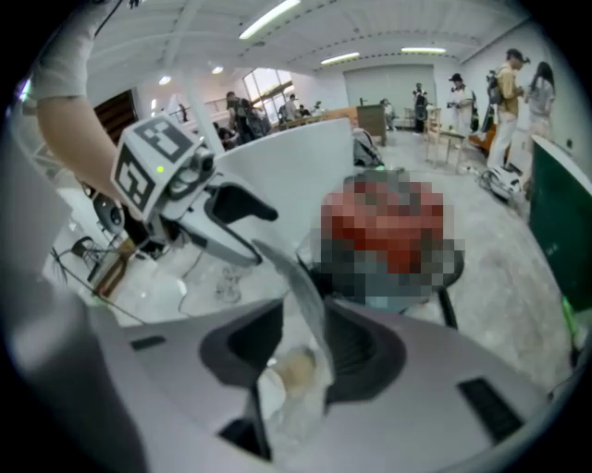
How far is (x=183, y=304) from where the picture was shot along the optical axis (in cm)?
65.5

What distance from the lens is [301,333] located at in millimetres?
453

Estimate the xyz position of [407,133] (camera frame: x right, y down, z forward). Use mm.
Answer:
(3208, -2973, 3005)

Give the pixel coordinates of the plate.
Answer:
(301,287)

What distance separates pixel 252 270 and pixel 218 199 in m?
0.645

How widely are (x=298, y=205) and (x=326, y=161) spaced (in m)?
0.435

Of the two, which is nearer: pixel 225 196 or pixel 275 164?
pixel 225 196

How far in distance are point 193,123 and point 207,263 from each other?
9143 mm

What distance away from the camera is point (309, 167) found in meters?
0.725

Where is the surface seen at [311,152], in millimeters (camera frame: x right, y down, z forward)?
(62, -444, 709)

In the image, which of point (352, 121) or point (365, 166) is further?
point (352, 121)

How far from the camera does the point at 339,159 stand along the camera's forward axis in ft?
3.536

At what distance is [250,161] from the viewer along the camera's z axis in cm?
42.8

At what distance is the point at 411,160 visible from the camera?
139.8 centimetres

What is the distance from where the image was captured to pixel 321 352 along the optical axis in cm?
38.6

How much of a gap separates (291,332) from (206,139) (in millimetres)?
3346

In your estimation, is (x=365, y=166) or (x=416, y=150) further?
(x=416, y=150)

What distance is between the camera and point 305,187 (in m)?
0.737
